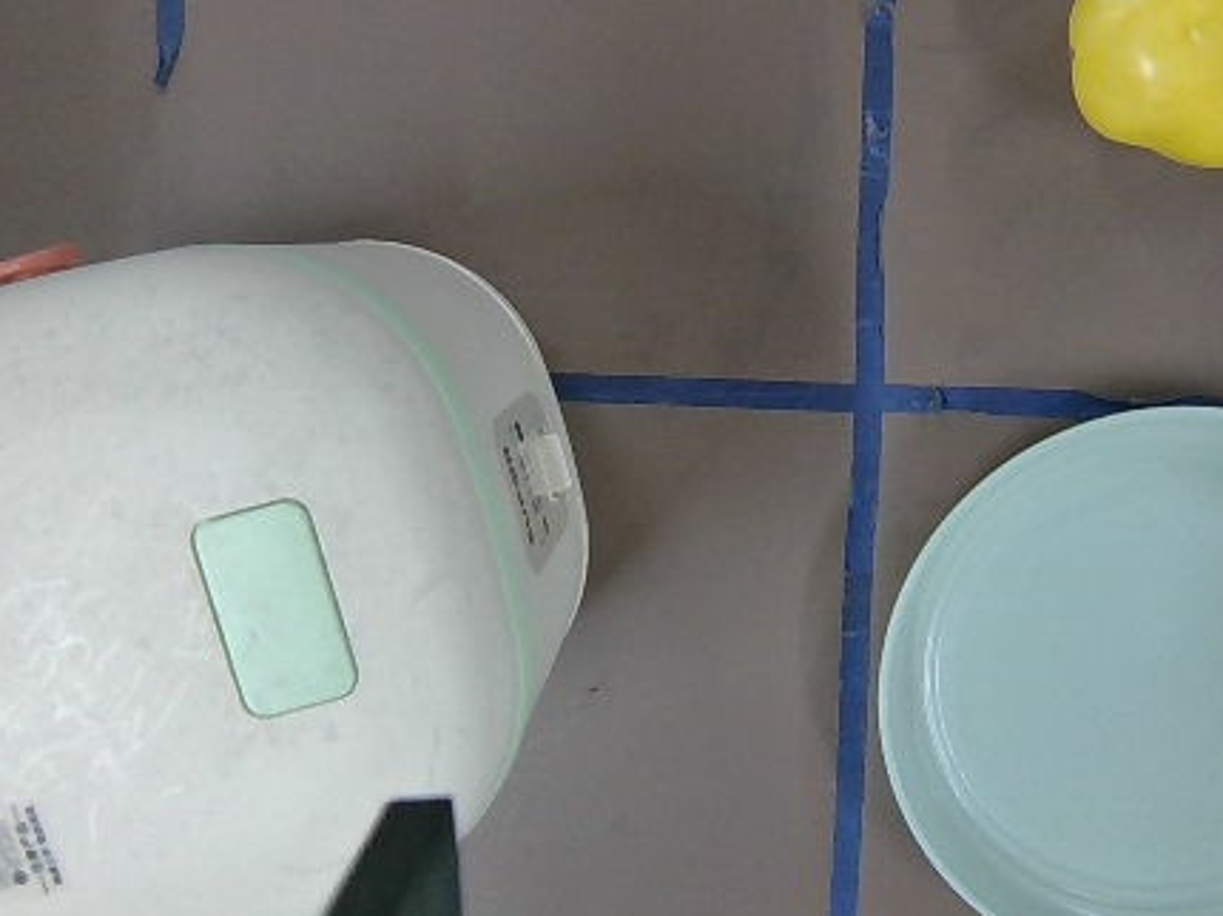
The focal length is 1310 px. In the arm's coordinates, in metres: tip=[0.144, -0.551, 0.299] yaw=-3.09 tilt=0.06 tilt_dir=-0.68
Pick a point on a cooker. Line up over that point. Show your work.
Cooker: at (180, 624)
Spot straight below the gripper: (832, 461)
Error right in the picture ≈ -0.142 m
Error up in the picture ≈ -0.007 m
Picture right, in the arm's axes = (cos(yaw), sin(yaw)) = (cos(-3.09), sin(-3.09)) = (-0.999, -0.052)
Picture up, in the arm's axes = (-sin(yaw), cos(yaw)) = (0.052, -0.999)
Move = error right · picture right + error up · picture up = -0.142 · (-0.999, -0.052) + (-0.007) · (0.052, -0.999) = (0.141, 0.014) m
Goal = tip + move = (0.144, -0.551) + (0.141, 0.014) = (0.285, -0.537) m
Distance to move = √(0.141² + 0.014²) = 0.142 m
Already lined up (within 0.02 m)? 0.142 ≥ 0.02, so no
